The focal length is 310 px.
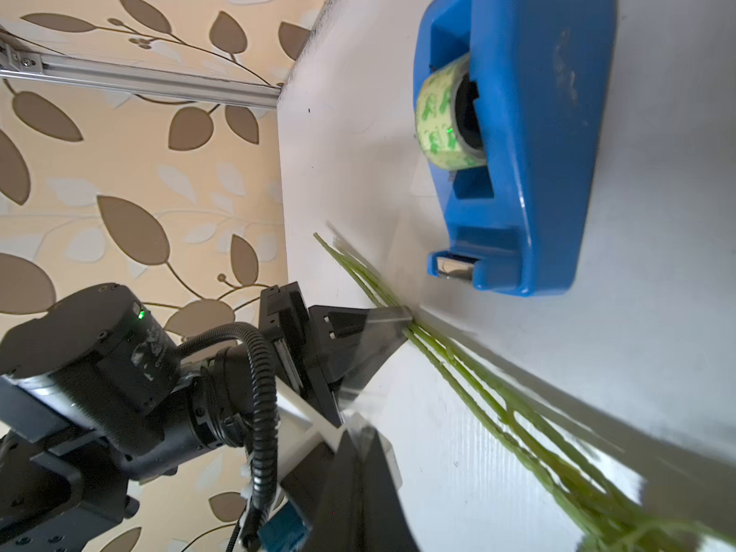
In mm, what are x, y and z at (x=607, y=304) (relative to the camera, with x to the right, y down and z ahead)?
(90, 10, 121)

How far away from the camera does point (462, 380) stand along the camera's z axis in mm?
195

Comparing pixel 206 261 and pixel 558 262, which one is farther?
pixel 206 261

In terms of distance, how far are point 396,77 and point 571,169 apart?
157 mm

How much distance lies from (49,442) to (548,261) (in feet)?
0.874

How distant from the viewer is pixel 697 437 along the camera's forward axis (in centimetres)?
10.3

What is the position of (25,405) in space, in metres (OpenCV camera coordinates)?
(-0.171, 0.060, 0.148)

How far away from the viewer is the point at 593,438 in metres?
0.131

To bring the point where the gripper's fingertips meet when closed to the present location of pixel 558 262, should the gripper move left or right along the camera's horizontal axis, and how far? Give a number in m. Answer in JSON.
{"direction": "right", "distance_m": 0.077}

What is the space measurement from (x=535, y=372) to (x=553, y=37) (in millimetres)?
127

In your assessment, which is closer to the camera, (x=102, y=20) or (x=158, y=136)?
(x=102, y=20)

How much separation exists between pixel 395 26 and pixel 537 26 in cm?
15.7

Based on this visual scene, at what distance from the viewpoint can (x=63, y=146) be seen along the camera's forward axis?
1.774ft

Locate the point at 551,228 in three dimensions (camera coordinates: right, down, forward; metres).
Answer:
(0.068, -0.016, 0.118)

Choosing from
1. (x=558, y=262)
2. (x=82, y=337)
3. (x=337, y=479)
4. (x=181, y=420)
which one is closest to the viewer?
(x=337, y=479)

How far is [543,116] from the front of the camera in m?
0.105

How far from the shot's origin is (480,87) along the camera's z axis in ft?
0.342

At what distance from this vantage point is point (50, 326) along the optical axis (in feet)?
0.523

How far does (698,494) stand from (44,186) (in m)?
0.845

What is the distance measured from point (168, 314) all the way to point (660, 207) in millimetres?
770

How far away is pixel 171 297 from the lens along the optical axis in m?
0.653

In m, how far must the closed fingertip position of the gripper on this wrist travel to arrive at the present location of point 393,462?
0.218

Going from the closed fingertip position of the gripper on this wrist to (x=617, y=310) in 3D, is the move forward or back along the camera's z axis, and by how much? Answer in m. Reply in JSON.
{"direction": "forward", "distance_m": 0.022}

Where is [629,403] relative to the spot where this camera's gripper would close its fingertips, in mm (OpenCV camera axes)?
(99, -5, 22)

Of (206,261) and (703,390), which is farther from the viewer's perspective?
(206,261)

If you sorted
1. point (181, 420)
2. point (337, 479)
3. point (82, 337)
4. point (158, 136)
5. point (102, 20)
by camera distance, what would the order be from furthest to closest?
point (158, 136), point (102, 20), point (181, 420), point (82, 337), point (337, 479)

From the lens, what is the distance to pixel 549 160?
4.33 inches
